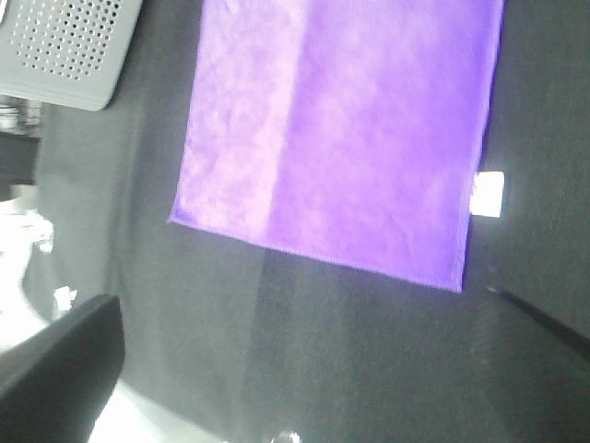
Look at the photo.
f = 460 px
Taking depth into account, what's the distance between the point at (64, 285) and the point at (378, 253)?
approx. 0.515 metres

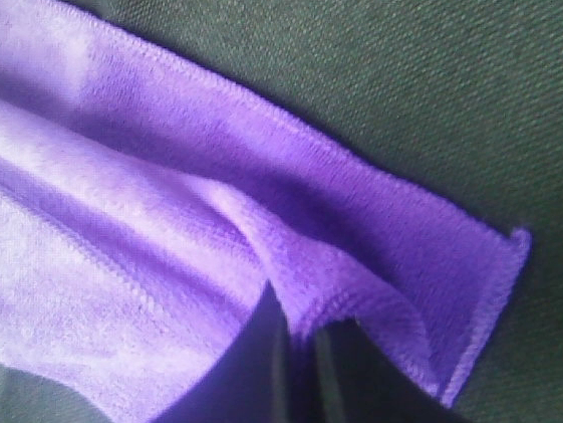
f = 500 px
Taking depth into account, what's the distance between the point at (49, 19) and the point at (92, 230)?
approx. 0.086 metres

